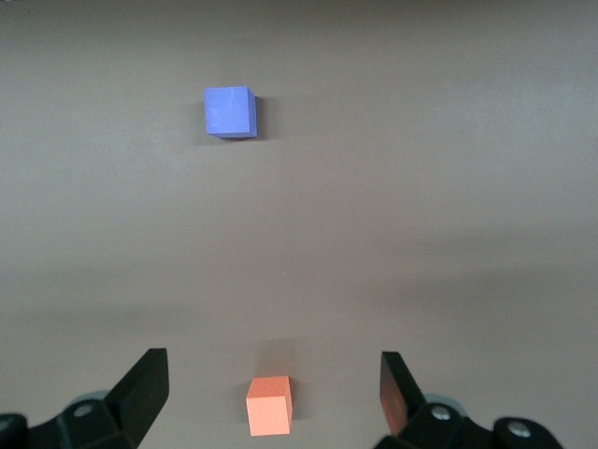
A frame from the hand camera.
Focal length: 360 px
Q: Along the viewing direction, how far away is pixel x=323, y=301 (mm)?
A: roughly 577 millimeters
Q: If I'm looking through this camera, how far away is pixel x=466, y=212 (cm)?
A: roughly 55.0 centimeters
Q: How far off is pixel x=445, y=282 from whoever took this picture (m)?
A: roughly 0.566 meters
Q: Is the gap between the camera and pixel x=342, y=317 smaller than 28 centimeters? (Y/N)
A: N
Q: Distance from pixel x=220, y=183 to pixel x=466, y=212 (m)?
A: roughly 0.379 meters
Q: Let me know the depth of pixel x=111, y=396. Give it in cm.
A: roughly 11.3 centimeters
